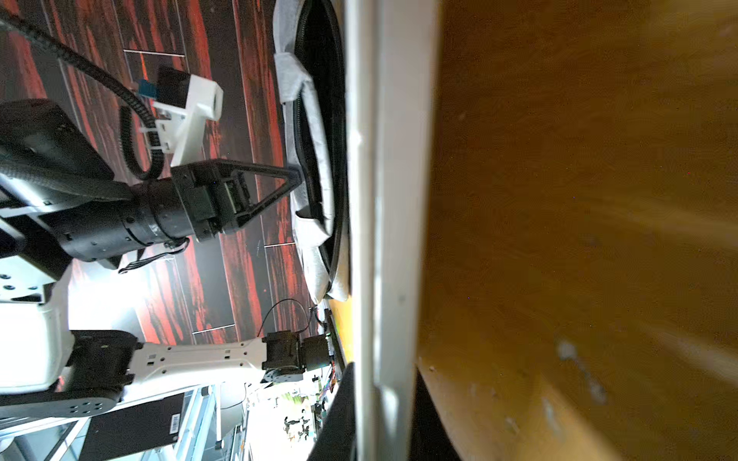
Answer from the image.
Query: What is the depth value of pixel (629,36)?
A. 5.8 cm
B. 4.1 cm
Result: A
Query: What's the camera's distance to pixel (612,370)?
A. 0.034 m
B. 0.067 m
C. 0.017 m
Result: B
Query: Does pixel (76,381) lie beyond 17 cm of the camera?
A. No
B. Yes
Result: B
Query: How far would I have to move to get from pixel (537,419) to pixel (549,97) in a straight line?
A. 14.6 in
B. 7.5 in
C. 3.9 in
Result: C
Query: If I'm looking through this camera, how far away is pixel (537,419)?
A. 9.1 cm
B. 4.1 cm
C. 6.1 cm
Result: A
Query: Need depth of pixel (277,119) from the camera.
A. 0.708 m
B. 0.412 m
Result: A
